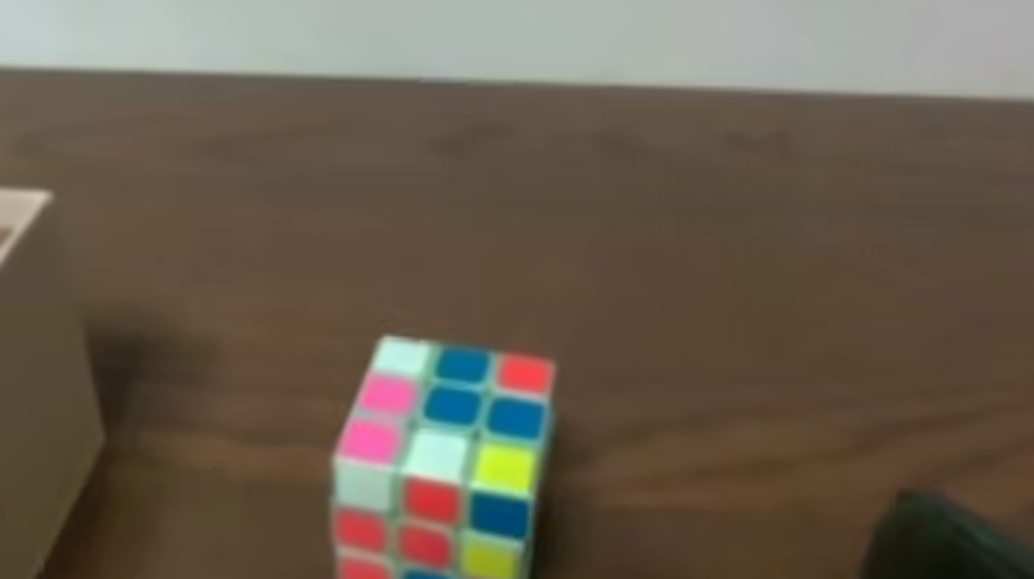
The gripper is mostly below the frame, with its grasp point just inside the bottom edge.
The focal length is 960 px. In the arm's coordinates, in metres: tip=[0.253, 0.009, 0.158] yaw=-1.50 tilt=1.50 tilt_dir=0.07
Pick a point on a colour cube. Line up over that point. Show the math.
Colour cube: at (441, 447)
Spot straight below the gripper: below the image
Gap right in the image ~ 0.004 m
Gap up in the image ~ 0.132 m
Image right, in the arm's axes = (cos(yaw), sin(yaw)) = (cos(-1.50), sin(-1.50)) = (0.071, -0.997)
Image up, in the arm's axes = (-sin(yaw), cos(yaw)) = (0.997, 0.071)
Move = gap right * image right + gap up * image up = 0.004 * (0.071, -0.997) + 0.132 * (0.997, 0.071) = (0.132, 0.005) m
Goal = tip + move = (0.253, 0.009) + (0.132, 0.005) = (0.385, 0.014) m
Length of the move = sqrt(0.132**2 + 0.005**2) = 0.132 m
Already lined up (within 0.02 m)? 0.132 >= 0.02, so no
